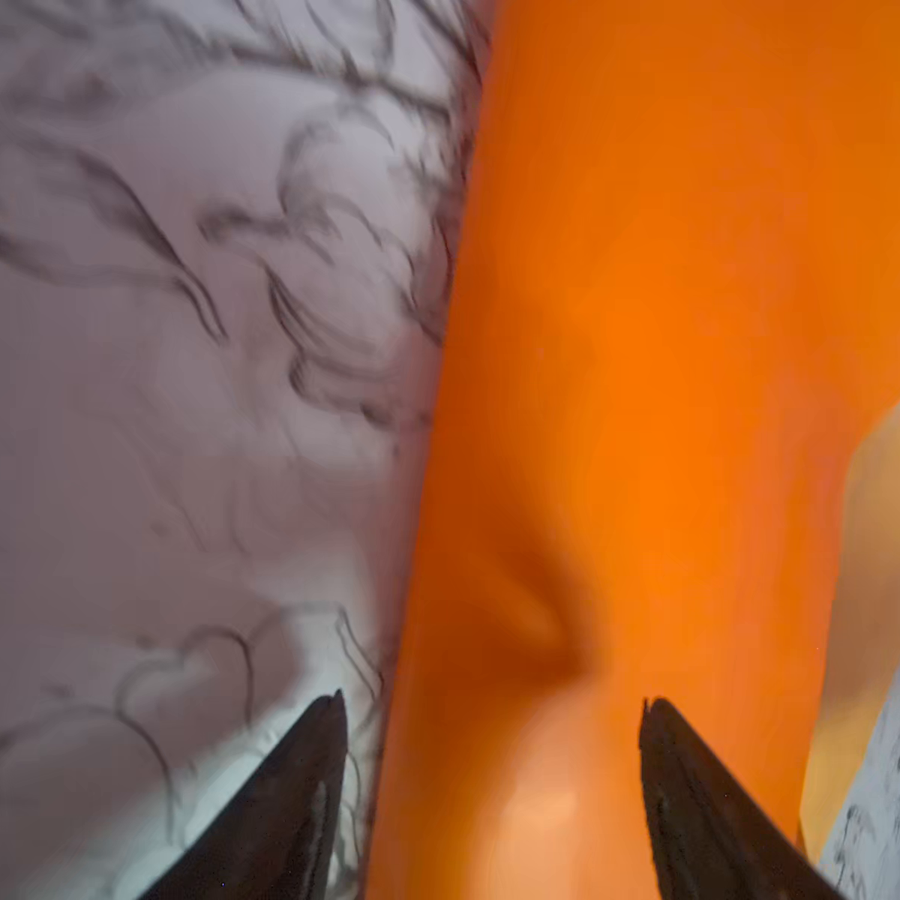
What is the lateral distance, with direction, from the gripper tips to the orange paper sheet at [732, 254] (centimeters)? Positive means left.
-5.9
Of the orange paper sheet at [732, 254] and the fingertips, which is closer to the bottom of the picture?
the fingertips
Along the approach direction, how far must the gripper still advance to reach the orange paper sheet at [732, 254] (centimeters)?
6.4
